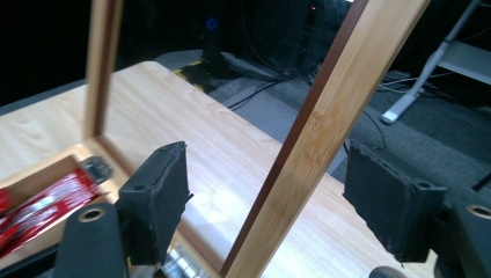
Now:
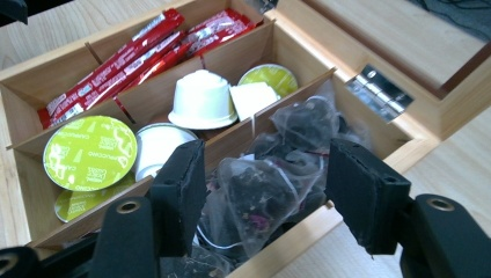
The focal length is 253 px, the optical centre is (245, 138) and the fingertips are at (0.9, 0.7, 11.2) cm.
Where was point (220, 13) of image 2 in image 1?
[65, 176]
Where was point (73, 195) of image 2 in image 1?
out of view
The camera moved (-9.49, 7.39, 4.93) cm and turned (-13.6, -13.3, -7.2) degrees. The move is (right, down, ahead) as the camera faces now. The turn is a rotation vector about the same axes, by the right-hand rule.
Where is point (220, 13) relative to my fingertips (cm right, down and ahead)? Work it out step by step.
Same point in image 1: (65, 176)
Lens distortion: small
With the camera's turn undone = (65, 176) rotated by (13.6, 13.3, 7.2) degrees = (143, 98)
Shift in y = 98 - 13 = 85 px
Pixels from centre = 98 - 138 = -40 px
Depth = (focal length * move down - pixels from centre * move ahead) / shift = (253 * 7.39 - (-40) * 4.93) / 85 = (1869.67 - (-197.2)) / 85 = 2066.87 / 85 = 24.3 cm
Right of the camera = (x - centre x) * depth / focal length = (220 - 245) * 24.3 / 253 = -2.4 cm
Down from the camera = (y - centre y) * depth / focal length = (13 - 138) * 24.3 / 253 = -12.0 cm
From the fingertips = (right, down, depth) - fingertips = (-2.4, -12.0, 24.3) - (0.9, 0.7, 11.2) = (-3.3, -12.7, 13.1) cm
If I closed now, would that point be between the fingertips? no
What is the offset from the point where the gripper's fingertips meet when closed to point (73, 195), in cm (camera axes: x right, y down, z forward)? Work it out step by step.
Same point in image 1: out of view, so can't triangulate
Estimated depth ≈ 16.9 cm
Right of the camera = (x - centre x) * depth / focal length = (73 - 245) * 16.9 / 253 = -11.5 cm
Down from the camera = (y - centre y) * depth / focal length = (195 - 138) * 16.9 / 253 = 3.8 cm
From the fingertips = (right, down, depth) - fingertips = (-11.5, 3.8, 16.9) - (0.9, 0.7, 11.2) = (-12.4, 3.1, 5.7) cm
If I closed now, would that point be between the fingertips? no
